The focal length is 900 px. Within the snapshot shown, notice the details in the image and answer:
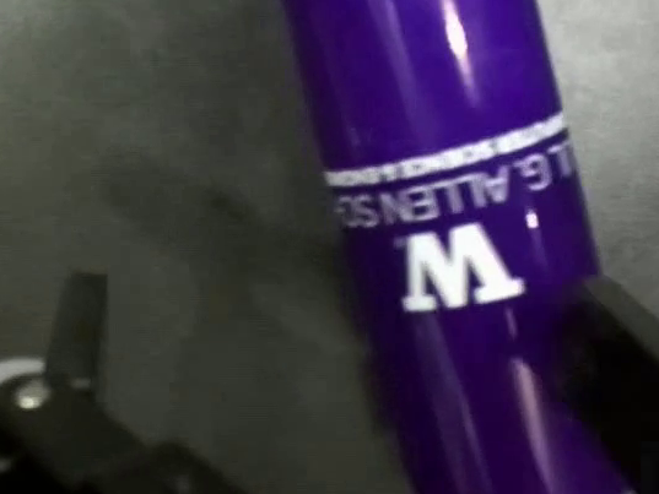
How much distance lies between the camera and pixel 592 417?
165 mm

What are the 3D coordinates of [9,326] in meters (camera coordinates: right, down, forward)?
(-0.077, 0.020, 0.209)

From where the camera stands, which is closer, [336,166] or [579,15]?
[336,166]

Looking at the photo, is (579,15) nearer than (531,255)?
No

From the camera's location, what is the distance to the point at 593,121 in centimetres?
21.7

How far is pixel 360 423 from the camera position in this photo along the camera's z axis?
223 millimetres

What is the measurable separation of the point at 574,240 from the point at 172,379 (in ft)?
0.318

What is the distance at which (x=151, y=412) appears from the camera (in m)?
0.217

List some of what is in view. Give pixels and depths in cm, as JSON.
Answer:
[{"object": "purple bottle", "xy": [438, 81], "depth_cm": 16.5}]

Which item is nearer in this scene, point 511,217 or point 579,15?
point 511,217

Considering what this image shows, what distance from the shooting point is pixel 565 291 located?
0.175 metres

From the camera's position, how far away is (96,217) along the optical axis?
0.679 ft

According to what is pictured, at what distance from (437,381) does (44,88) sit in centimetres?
10.8

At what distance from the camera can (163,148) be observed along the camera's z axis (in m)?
0.206

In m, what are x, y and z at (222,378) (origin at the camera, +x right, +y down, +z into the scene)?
(-0.026, 0.032, 0.217)

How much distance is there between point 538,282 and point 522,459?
0.033 metres

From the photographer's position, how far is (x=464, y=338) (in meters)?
0.174

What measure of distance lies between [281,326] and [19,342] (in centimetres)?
6.4
